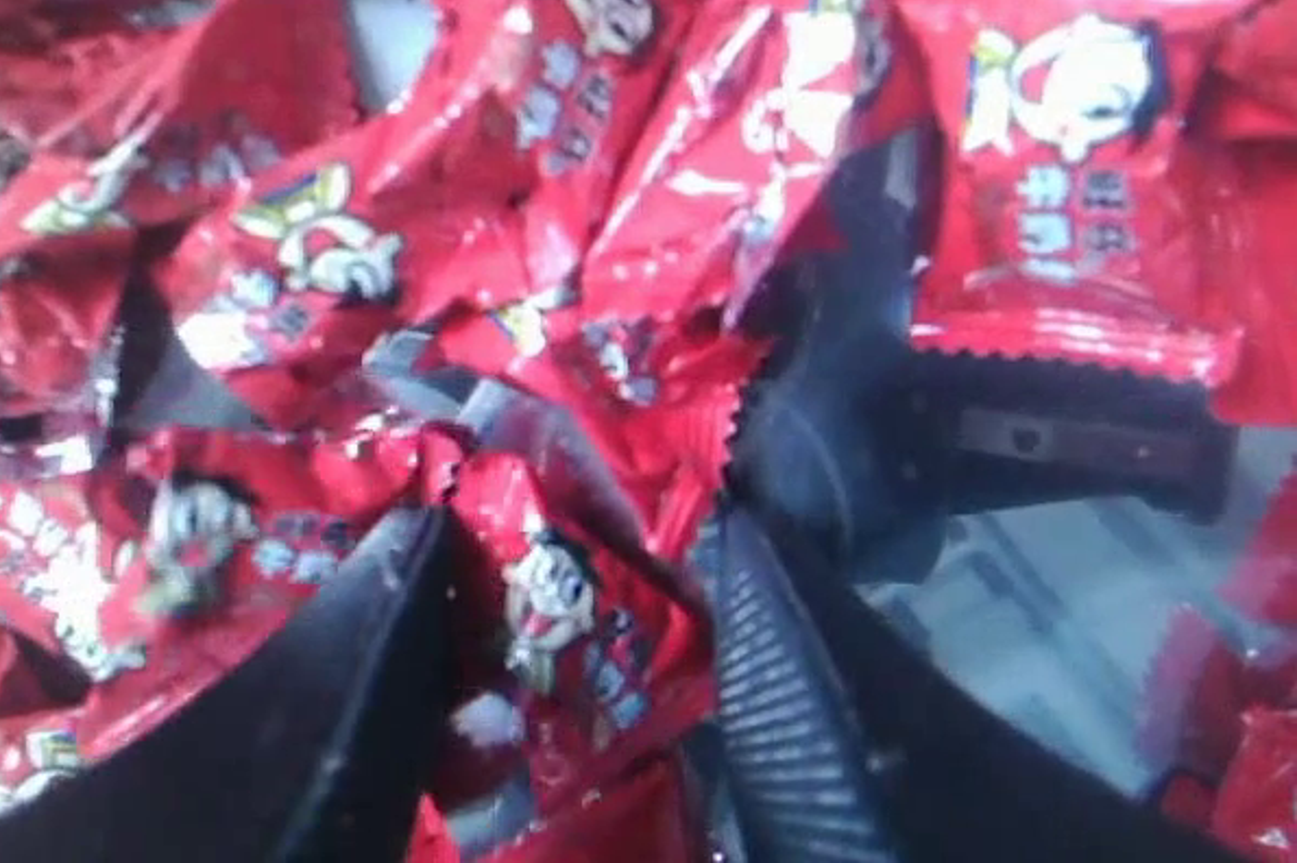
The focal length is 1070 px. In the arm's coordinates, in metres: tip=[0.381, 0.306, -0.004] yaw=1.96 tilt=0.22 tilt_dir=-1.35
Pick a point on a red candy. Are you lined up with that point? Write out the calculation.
Red candy: at (1067, 46)
Going straight down, the gripper lands at: (591, 579)
Gap right in the image ≈ 0.039 m
Gap up in the image ≈ 0.061 m
Image right, in the arm's axes = (cos(yaw), sin(yaw)) = (cos(1.96), sin(1.96)) = (-0.379, 0.925)
Image up, in the arm's axes = (-sin(yaw), cos(yaw)) = (-0.925, -0.379)
Move = gap right × image right + gap up × image up = 0.039 × (-0.379, 0.925) + 0.061 × (-0.925, -0.379) = (-0.071, 0.013) m
Goal = tip + move = (0.381, 0.306) + (-0.071, 0.013) = (0.310, 0.319) m
Length of the move = √((-0.071)² + 0.013²) = 0.072 m
Lined up (within 0.02 m)? 0.072 ≥ 0.02, so no
